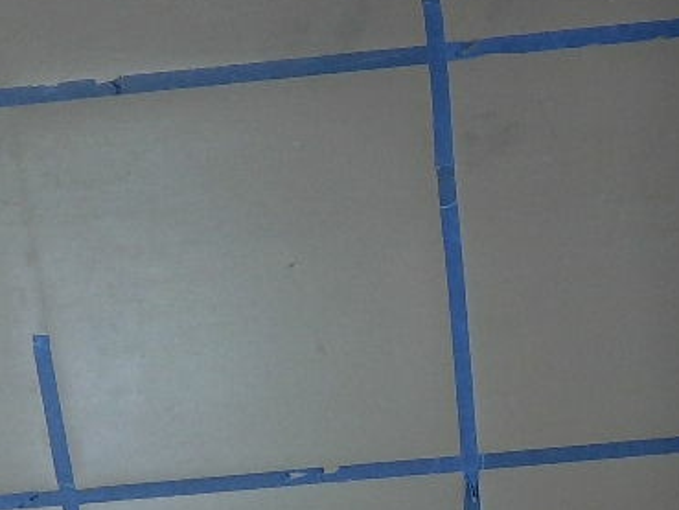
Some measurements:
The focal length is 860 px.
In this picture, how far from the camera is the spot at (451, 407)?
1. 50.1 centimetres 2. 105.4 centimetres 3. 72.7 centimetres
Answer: 1.
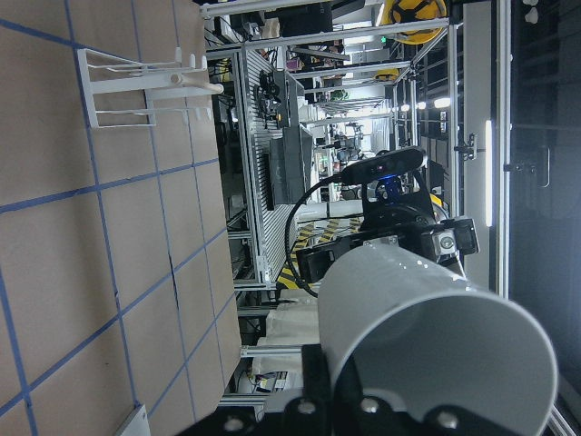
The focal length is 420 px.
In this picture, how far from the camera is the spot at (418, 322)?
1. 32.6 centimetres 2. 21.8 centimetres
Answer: 2.
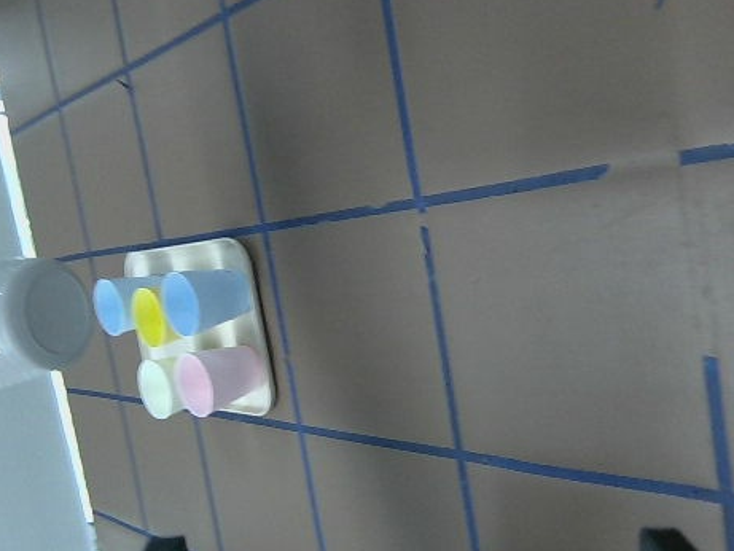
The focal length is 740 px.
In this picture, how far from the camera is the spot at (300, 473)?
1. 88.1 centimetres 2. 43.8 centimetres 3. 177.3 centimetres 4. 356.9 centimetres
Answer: 1.
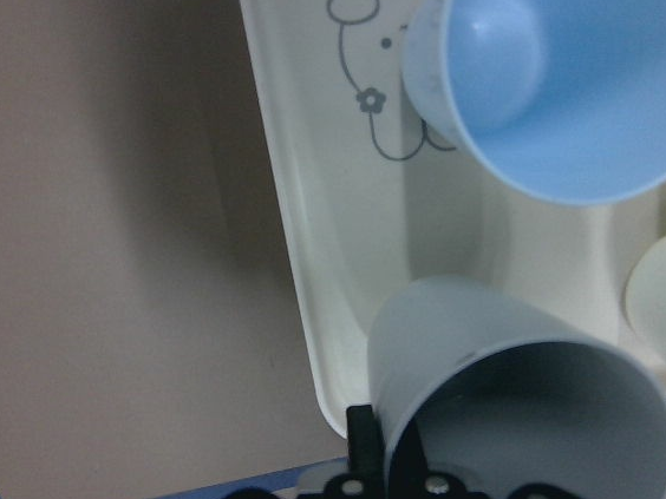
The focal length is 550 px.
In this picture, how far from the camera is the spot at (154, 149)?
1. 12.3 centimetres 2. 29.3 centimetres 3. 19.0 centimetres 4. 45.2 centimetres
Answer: 3.
